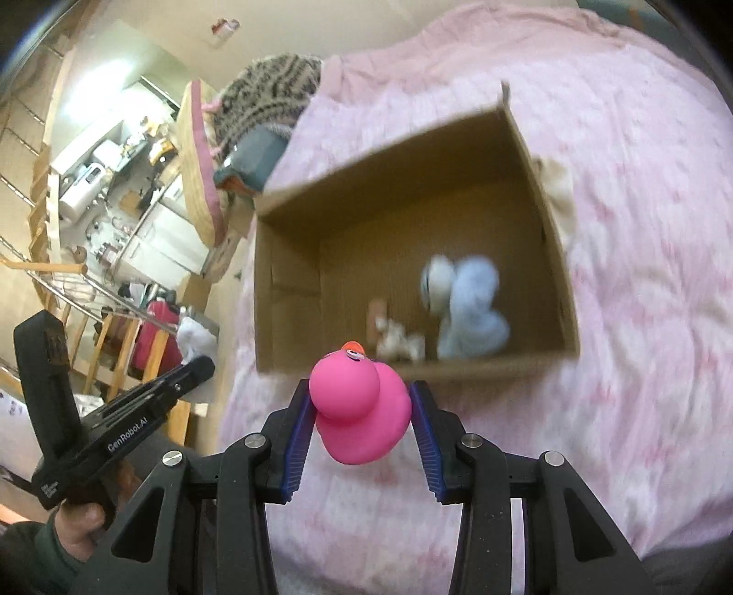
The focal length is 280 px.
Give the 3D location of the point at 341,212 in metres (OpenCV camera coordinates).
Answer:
(-0.027, -0.123, 0.313)

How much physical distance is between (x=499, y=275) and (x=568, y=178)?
157 millimetres

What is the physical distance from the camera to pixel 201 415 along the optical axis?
1380mm

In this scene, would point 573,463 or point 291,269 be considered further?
point 291,269

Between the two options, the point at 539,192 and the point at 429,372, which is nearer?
the point at 539,192

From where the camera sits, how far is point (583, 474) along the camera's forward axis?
137 millimetres

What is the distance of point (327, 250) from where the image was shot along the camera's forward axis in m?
0.37

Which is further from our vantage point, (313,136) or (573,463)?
(313,136)

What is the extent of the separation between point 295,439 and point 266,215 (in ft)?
0.93

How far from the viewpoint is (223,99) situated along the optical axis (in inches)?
32.87

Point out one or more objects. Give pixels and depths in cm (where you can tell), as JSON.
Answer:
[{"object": "pink rubber duck", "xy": [360, 408], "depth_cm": 9.7}, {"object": "bedspread", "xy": [642, 321]}, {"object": "box", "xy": [557, 258], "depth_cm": 14.1}, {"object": "light blue plush toy", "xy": [472, 311], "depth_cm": 18.9}]

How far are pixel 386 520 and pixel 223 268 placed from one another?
242.9 centimetres

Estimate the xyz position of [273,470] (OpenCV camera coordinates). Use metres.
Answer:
(-0.025, 0.043, 0.068)

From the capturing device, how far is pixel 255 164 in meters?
0.56

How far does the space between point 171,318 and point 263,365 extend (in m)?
1.93

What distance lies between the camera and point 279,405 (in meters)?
0.35

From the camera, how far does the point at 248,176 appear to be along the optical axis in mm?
549

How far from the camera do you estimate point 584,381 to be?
174 mm
